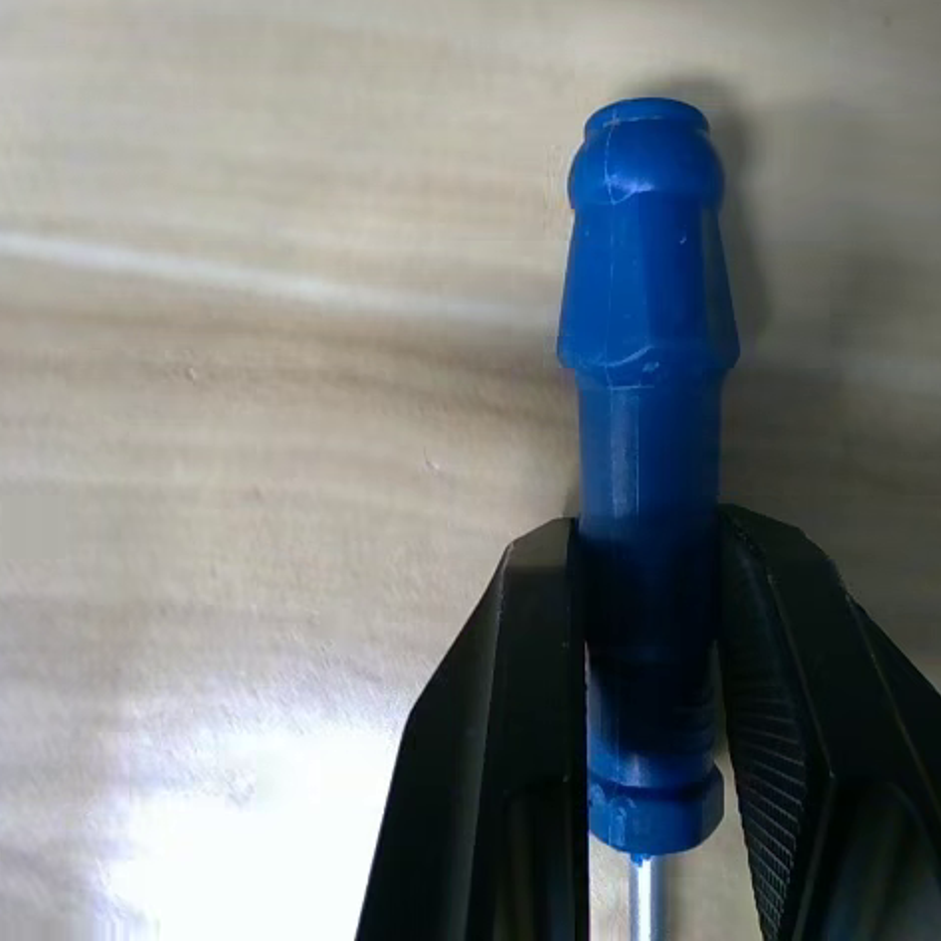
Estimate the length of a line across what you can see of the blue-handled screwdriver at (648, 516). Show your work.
True size ≈ 8.8 cm
Endpoints: (648, 100), (648, 854)
Size in pixels = 854 - 100 = 754 px
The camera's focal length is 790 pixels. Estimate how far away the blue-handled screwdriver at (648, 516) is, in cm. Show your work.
Distance = focal length · true size / size in pixels = 790 · 8.8 / 754 = 9.2 cm
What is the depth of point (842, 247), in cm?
10.5
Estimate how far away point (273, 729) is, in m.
0.108
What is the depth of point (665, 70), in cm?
10.7
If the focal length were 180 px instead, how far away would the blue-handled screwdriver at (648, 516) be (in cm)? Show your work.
Distance = focal length · true size / size in pixels = 180 · 8.8 / 754 = 2.1 cm
